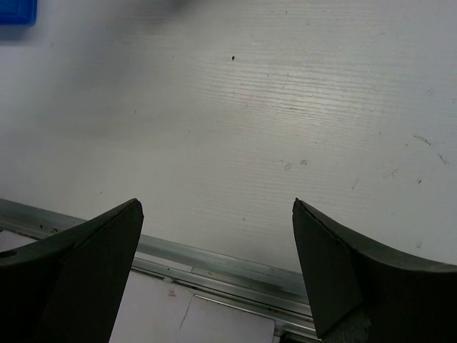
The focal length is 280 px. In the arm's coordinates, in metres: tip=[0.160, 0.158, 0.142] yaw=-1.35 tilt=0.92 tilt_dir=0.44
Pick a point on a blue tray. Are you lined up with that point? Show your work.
Blue tray: pixel (16, 11)
Spot straight below the gripper: (258, 193)
Gap right in the image ≈ -0.281 m
Gap up in the image ≈ 0.206 m
Image right, in the arm's axes = (cos(yaw), sin(yaw)) = (cos(-1.35), sin(-1.35)) = (0.219, -0.976)
Image up, in the arm's axes = (-sin(yaw), cos(yaw)) = (0.976, 0.219)
Move = gap right × image right + gap up × image up = -0.281 × (0.219, -0.976) + 0.206 × (0.976, 0.219) = (0.140, 0.319) m
Goal = tip + move = (0.160, 0.158) + (0.140, 0.319) = (0.300, 0.477) m
Distance to move = √(0.140² + 0.319²) = 0.348 m
Lined up (within 0.02 m)? 0.348 ≥ 0.02, so no
